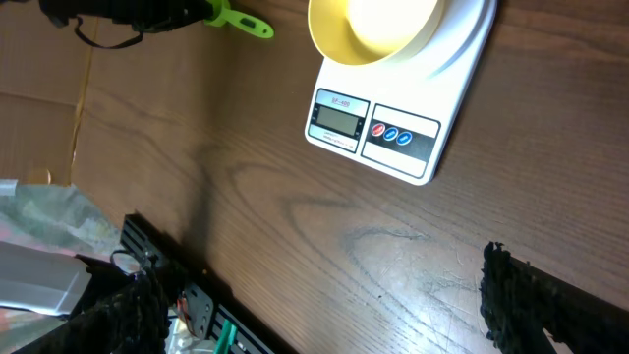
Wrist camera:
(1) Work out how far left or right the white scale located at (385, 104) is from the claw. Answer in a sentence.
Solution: The TCP must translate sideways to align with the white scale located at (385, 104), by 7.0 centimetres to the right.
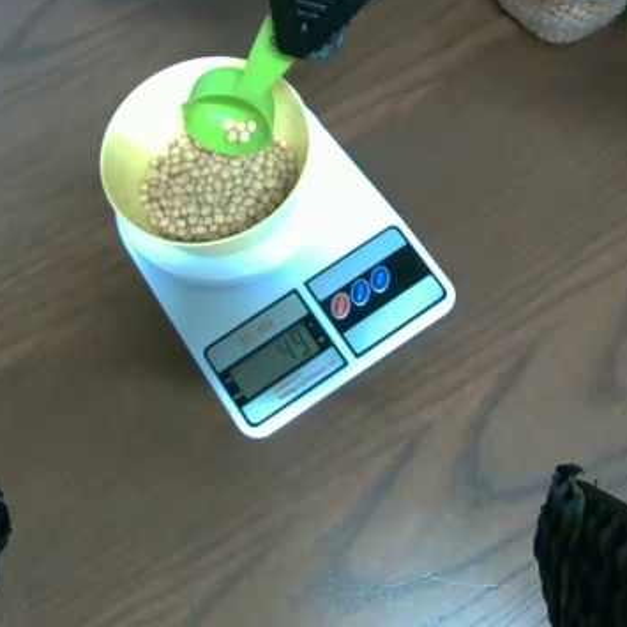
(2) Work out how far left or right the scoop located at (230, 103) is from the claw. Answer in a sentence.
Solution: The TCP must translate sideways to align with the scoop located at (230, 103), by 2.2 centimetres to the left.
